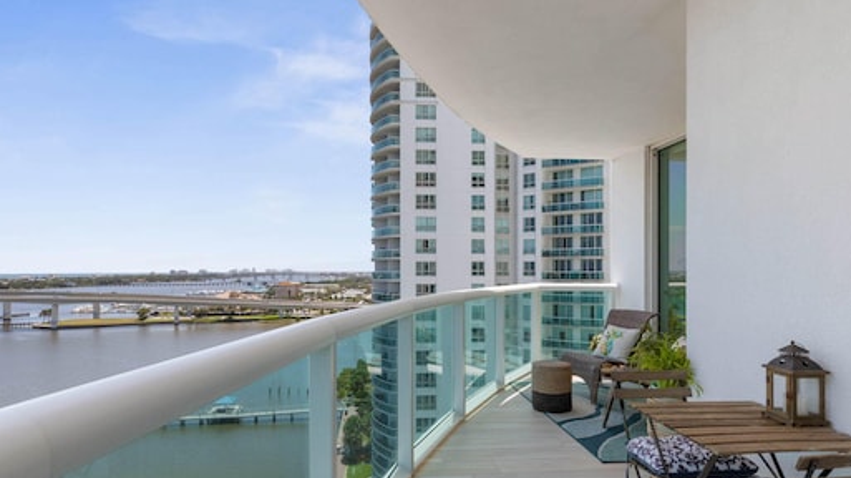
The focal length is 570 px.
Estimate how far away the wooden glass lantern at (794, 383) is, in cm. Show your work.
Edge pixels: (794, 341), (794, 426)
Physical size ~ 33.7 cm
Apparent size = 426 - 341 = 85 px
Distance = focal length * physical size / apparent size = 570 * 33.7 / 85 = 226.0 cm
